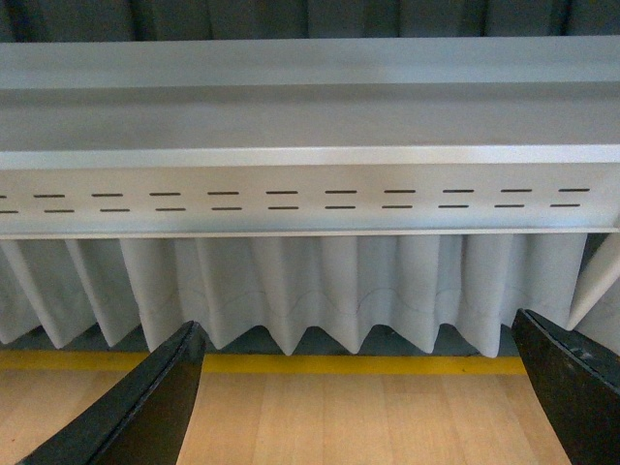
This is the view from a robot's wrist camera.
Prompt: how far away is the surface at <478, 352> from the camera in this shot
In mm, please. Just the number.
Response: 805

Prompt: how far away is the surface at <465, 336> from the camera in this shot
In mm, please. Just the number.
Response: 793

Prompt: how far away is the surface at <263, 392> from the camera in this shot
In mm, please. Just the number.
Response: 731

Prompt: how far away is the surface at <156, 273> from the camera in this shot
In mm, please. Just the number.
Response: 721

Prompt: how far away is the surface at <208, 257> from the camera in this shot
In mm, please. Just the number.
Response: 727

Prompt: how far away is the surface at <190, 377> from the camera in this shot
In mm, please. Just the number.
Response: 90

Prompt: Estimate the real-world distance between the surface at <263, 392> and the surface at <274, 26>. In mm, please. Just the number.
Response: 634

